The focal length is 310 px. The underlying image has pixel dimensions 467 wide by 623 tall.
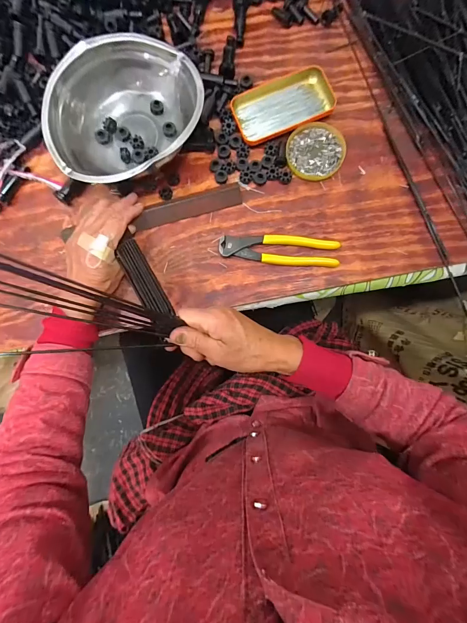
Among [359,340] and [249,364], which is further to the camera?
[359,340]

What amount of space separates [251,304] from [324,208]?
17.5cm

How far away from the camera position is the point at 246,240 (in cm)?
44.3

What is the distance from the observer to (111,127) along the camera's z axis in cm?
46.0

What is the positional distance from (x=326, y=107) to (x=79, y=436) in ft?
1.87

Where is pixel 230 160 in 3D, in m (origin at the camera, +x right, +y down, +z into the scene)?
(-0.004, -0.221, 0.462)

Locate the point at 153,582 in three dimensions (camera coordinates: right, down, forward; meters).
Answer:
(-0.052, 0.178, 0.207)

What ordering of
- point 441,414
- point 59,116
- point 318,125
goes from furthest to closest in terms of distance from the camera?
1. point 318,125
2. point 59,116
3. point 441,414

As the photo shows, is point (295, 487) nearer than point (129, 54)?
Yes

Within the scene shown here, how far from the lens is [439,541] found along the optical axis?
0.19m

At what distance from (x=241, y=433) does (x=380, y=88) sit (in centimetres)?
55.7

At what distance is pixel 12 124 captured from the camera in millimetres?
484

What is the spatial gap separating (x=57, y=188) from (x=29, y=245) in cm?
9.5

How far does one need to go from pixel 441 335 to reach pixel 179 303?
0.77m

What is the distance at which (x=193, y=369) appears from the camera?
2.187ft

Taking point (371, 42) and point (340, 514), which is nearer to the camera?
point (340, 514)

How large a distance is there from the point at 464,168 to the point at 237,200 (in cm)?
32.7

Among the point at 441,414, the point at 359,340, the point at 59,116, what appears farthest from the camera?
the point at 359,340

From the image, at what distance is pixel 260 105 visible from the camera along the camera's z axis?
47.2cm

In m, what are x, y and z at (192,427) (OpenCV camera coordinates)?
(-0.072, 0.200, 0.543)

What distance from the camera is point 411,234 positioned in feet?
1.46

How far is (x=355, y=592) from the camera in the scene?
6.76 inches

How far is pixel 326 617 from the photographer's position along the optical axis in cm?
14.5
